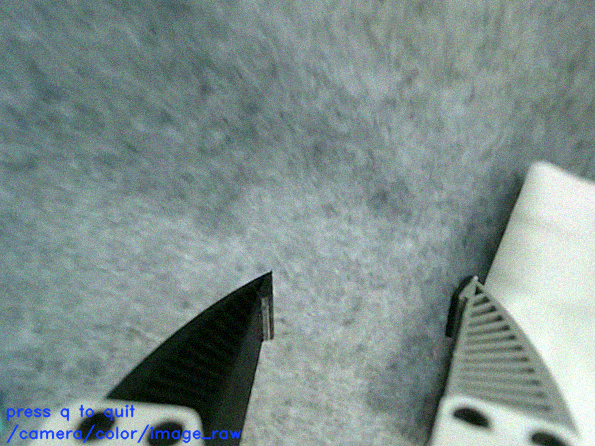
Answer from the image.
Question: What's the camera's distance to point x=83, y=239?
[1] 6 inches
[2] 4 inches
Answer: 1

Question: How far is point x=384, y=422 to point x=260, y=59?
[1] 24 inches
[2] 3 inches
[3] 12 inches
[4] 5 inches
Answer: 4

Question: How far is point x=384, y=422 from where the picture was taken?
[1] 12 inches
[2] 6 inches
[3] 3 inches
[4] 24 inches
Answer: 2

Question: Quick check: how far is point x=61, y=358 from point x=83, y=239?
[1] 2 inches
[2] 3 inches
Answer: 1

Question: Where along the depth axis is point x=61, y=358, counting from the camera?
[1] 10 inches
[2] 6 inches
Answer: 2

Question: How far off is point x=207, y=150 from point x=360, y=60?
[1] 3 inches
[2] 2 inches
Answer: 2

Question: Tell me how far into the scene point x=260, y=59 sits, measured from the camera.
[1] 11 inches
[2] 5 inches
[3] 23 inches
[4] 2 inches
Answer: 2

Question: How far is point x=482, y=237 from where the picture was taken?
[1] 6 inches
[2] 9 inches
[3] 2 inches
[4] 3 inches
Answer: 1

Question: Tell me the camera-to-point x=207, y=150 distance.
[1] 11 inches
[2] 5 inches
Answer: 2

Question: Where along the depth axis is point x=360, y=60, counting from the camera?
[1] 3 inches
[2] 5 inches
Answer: 2

